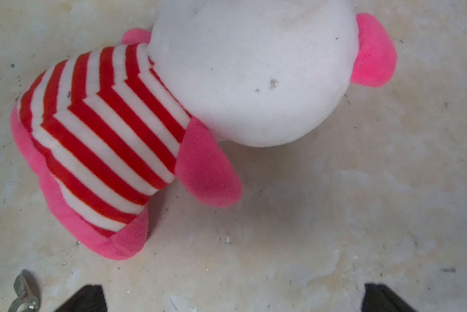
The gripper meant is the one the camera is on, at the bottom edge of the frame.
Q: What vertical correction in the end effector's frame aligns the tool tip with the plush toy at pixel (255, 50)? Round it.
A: 7 cm up
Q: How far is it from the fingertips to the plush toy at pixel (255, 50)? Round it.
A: About 9 cm
